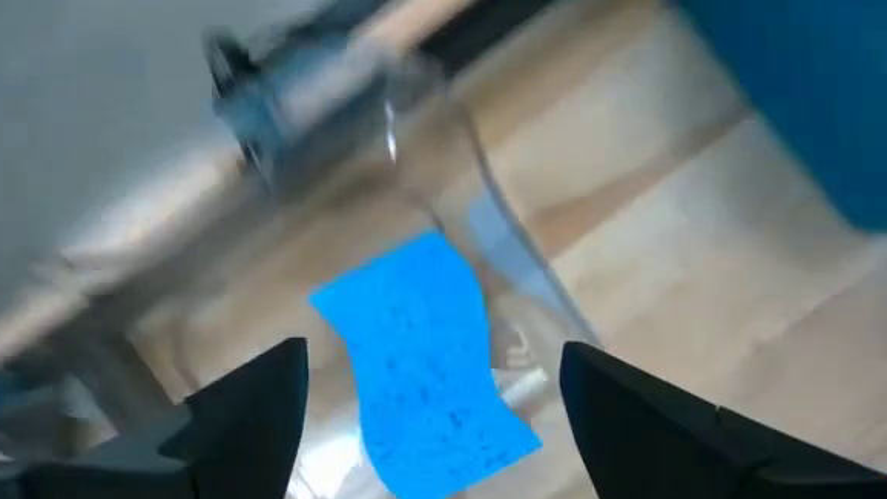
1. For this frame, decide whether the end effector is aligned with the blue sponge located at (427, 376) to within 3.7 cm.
Nope
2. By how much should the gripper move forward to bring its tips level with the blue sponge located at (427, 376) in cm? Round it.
9 cm
